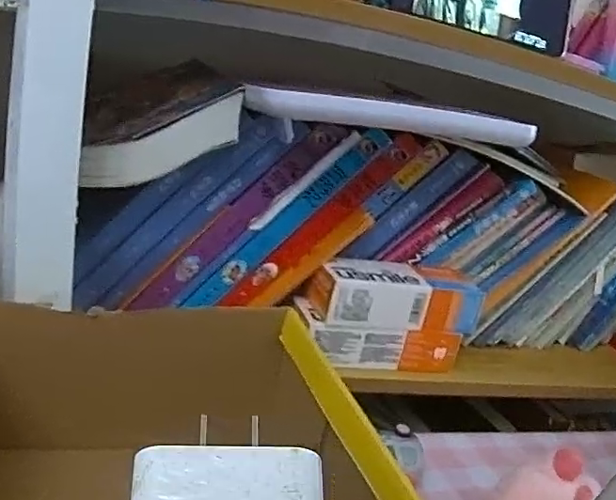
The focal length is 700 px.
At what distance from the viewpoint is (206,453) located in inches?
5.77

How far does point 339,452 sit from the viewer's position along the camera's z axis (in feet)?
1.251

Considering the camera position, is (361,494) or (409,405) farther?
(409,405)

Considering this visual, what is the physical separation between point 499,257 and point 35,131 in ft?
1.430

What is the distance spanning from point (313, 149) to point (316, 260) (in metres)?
0.092

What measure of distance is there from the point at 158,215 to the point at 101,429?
179 millimetres

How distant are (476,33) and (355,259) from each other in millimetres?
218

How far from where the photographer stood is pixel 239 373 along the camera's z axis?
485 mm

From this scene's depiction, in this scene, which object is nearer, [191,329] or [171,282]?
[191,329]

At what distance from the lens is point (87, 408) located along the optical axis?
0.457 metres

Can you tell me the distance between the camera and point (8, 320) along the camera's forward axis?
1.367 ft

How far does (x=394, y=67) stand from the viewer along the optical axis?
2.441ft

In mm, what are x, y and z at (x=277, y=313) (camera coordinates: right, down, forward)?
(-21, 43, 479)

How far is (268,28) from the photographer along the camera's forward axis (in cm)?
56.8

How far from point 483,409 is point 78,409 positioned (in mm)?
499

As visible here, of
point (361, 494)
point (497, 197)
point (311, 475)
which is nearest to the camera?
point (311, 475)

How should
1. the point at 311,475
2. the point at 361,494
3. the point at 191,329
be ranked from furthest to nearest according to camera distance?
the point at 191,329
the point at 361,494
the point at 311,475

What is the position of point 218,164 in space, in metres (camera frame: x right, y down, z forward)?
(-0.070, -0.069, 0.557)

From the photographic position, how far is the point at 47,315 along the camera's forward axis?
0.425 m

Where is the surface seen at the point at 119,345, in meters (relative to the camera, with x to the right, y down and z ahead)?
(-0.124, 0.062, 0.448)

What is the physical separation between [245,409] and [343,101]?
22.8 centimetres

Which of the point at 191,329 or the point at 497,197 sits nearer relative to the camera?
the point at 191,329

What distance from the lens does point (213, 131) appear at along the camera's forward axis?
0.499 m
